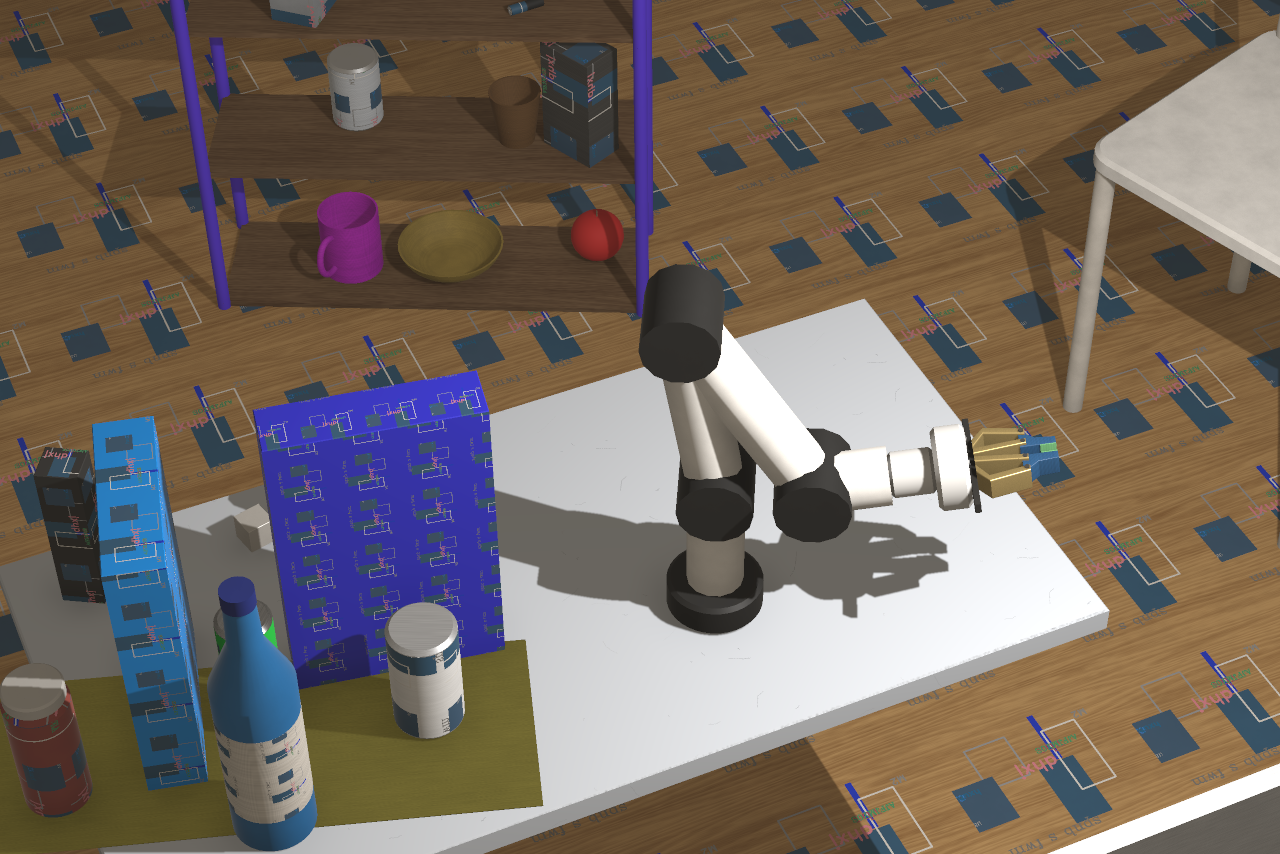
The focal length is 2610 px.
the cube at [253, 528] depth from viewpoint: 257 centimeters.
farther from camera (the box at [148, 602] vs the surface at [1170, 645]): The surface at [1170, 645].
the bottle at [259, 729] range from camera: 220 centimeters.
